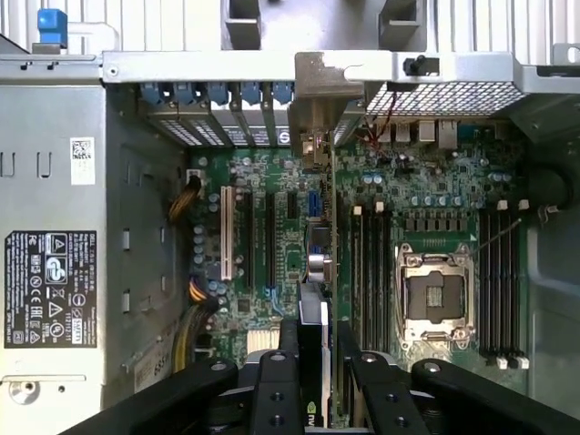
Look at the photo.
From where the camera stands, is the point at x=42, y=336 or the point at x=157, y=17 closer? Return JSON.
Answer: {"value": "point at x=42, y=336"}
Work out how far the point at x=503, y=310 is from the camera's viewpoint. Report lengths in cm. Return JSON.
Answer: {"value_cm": 33.8}
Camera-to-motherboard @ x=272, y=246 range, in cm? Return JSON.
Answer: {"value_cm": 33.8}
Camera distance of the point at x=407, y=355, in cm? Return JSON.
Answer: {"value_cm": 34.0}
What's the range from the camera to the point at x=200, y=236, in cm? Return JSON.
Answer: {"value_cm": 33.3}
